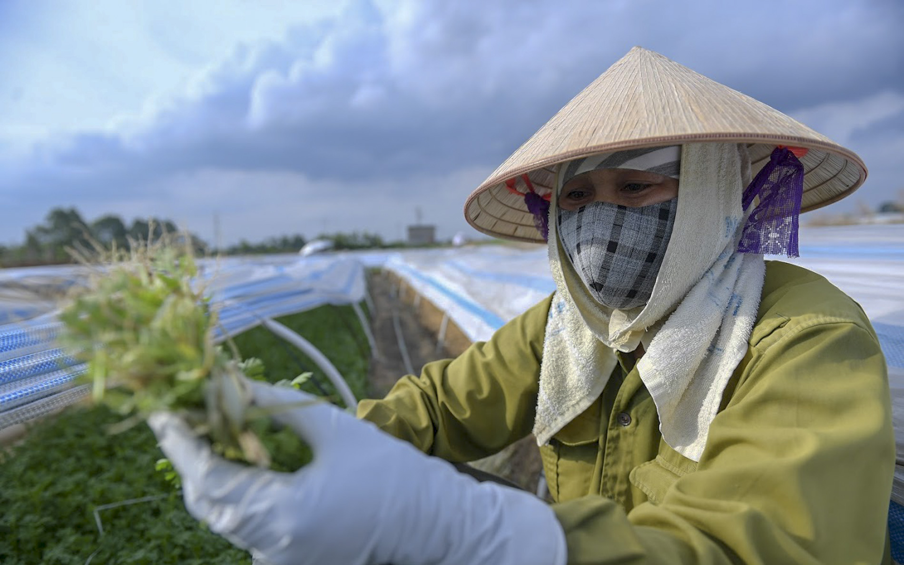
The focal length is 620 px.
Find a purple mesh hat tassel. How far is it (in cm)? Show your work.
Location: (774, 206)
Edges: (765, 254), (786, 147)
Size in pixels = sqrt((786 - 765)^2 + (254 - 147)^2) = 109 px
Actual size ≈ 12.4 cm
Distance from the camera = focal length * actual size / size in pixels = 620 * 12.4 / 109 = 70.5 cm
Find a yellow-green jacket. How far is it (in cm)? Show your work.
Location: (749, 460)
Edges: (361, 417), (893, 449)
Size in pixels = sqrt((893 - 361)^2 + (449 - 417)^2) = 533 px
Actual size ≈ 45.9 cm
Distance from the camera = focal length * actual size / size in pixels = 620 * 45.9 / 533 = 53.4 cm
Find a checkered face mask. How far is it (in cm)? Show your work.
Location: (617, 249)
Edges: (565, 251), (667, 246)
Size in pixels = sqrt((667 - 565)^2 + (251 - 246)^2) = 102 px
Actual size ≈ 11.5 cm
Distance from the camera = focal length * actual size / size in pixels = 620 * 11.5 / 102 = 69.9 cm
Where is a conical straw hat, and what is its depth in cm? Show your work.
Location: (654, 120)
Edges: (467, 199), (849, 150)
Size in pixels = sqrt((849 - 467)^2 + (199 - 150)^2) = 385 px
Actual size ≈ 41.7 cm
Distance from the camera = focal length * actual size / size in pixels = 620 * 41.7 / 385 = 67.2 cm
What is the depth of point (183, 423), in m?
0.391
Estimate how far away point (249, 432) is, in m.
0.382
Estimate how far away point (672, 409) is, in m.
0.653
